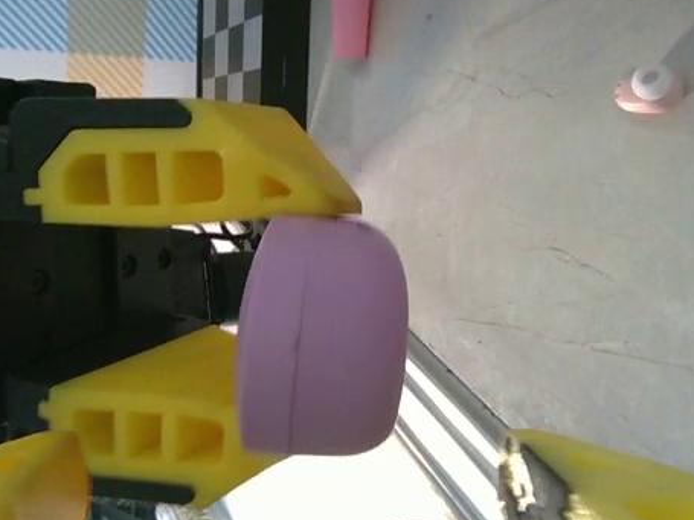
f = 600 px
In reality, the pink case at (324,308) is 28 millimetres wide.
